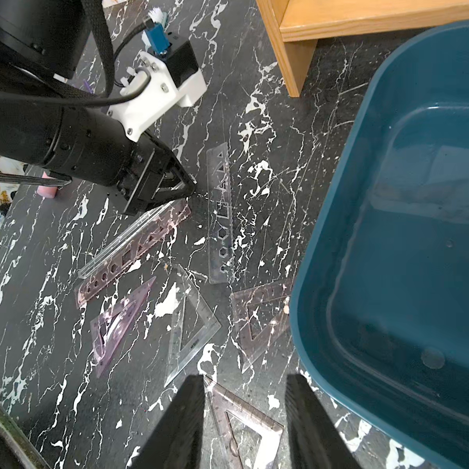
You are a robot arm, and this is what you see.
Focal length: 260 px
lateral offset of the teal box located at [311, 260] from the gripper fingers?
Approximately 0.043 m to the right.

how far sideways is the purple straight ruler located at [132, 243] from the tool tip
0.155 m to the left or so.

Please estimate the fingertips' distance from the tinted set square located at [247, 426].
I estimate 0.172 m.

How far must you still advance to be level with the purple straight ruler located at [132, 243]?
0.248 m along the approach axis.

Do you know how far the fingertips are from the set squares located at [190, 329]?
My estimate: 0.199 m.

Forward distance along the gripper's axis, fingertips to the teal box located at [311, 260]?
0.091 m ahead.

